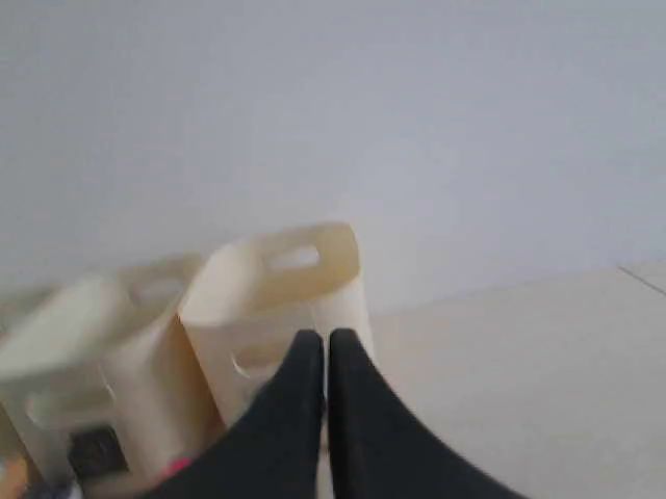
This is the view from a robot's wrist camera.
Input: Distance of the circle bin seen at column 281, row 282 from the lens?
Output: 67.5 cm
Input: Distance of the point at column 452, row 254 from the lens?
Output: 69.1 cm
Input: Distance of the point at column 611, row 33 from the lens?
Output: 60.7 cm
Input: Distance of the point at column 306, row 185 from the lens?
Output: 65.8 cm
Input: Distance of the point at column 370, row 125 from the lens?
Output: 63.5 cm
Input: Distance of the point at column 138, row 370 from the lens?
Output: 45.5 cm
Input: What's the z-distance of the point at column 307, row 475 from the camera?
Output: 6.4 cm
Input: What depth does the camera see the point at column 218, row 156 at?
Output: 64.4 cm
